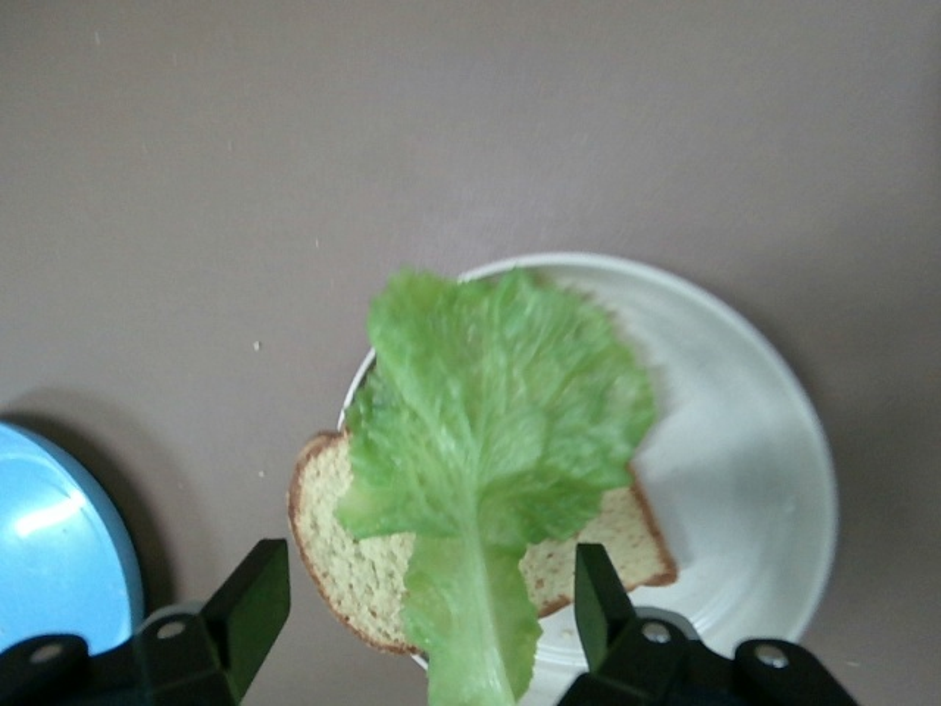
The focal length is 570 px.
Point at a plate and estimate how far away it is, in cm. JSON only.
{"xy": [752, 441], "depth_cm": 21.9}
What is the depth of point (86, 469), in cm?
32.6
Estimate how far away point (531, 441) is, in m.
0.202
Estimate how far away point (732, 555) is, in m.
0.231
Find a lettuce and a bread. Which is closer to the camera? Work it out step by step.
Lettuce: pixel (491, 414), depth: about 20.6 cm
Bread: pixel (344, 567), depth: about 23.9 cm
Comparison: 20.6 < 23.9
Closer to the camera: lettuce
